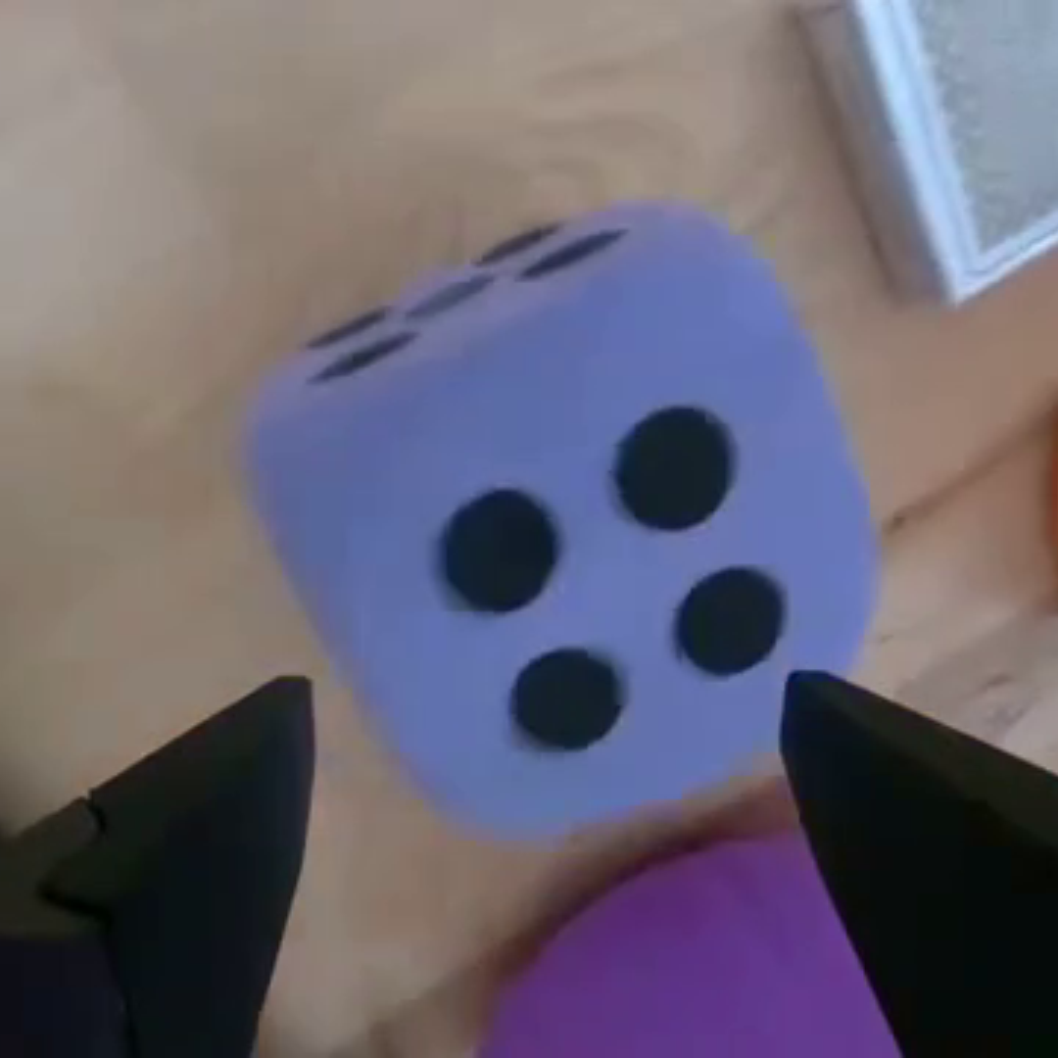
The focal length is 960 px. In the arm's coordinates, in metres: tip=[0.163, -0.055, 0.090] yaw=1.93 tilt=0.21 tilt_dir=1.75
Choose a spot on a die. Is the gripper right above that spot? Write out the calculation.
Die: pixel (568, 515)
Spot straight below the gripper: (505, 637)
Offset right in the image: about 0.008 m
Offset up in the image: about 0.016 m
Image right, in the arm's axes = (cos(yaw), sin(yaw)) = (cos(1.93), sin(1.93)) = (-0.352, 0.936)
Image up, in the arm's axes = (-sin(yaw), cos(yaw)) = (-0.936, -0.352)
Move = offset right * image right + offset up * image up = 0.008 * (-0.352, 0.936) + 0.016 * (-0.936, -0.352) = (-0.018, 0.002) m
New position = tip + move = (0.163, -0.055) + (-0.018, 0.002) = (0.145, -0.053) m
Distance to move = sqrt((-0.018)^2 + 0.002^2) = 0.018 m
Lined up (within 0.02 m)? 0.018 < 0.02, so yes
